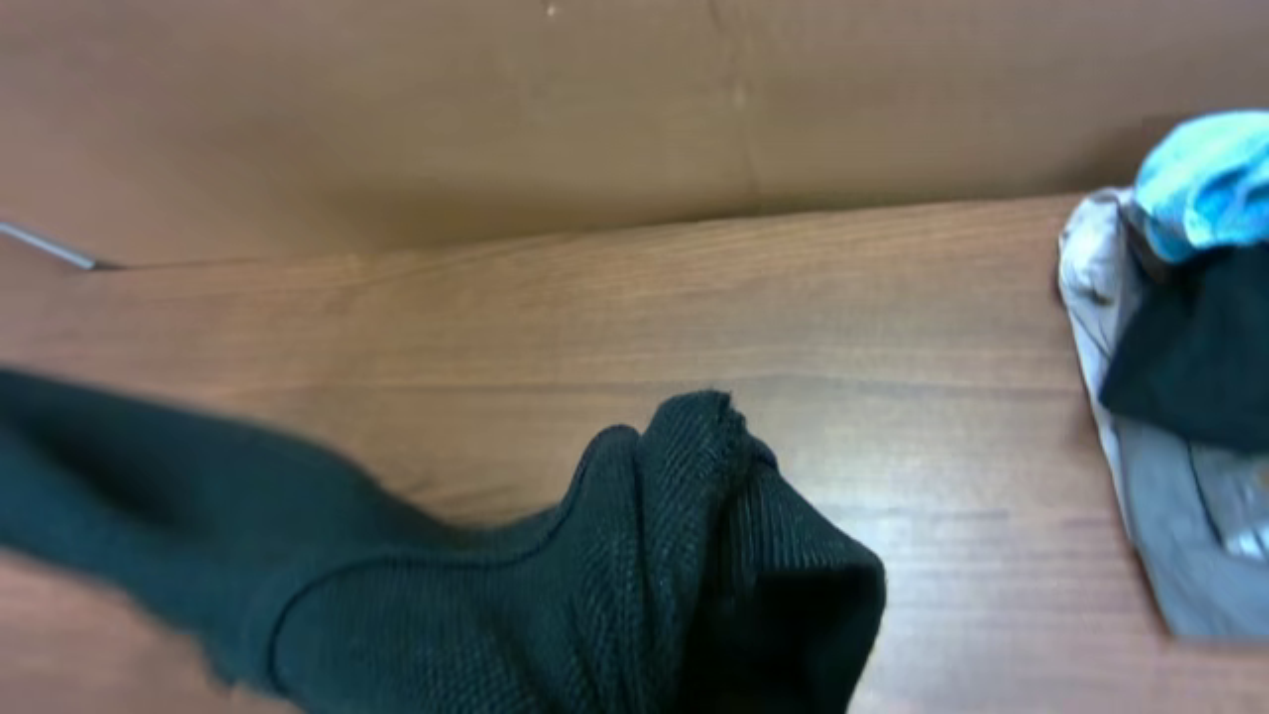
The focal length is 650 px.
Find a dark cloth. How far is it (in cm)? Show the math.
Location: (1186, 375)
Opposite edges: (1184, 266), (1184, 437)
Apparent size = 437 - 266 = 171 px
Real size ≈ 9.2 cm
Distance = focal length * real size / apparent size = 650 * 9.2 / 171 = 35.0 cm
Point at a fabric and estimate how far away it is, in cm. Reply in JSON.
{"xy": [1200, 197], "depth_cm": 31.7}
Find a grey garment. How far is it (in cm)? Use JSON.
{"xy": [1182, 478], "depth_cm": 36.2}
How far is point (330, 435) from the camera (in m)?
0.62
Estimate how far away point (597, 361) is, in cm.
56.9
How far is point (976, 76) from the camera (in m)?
0.43
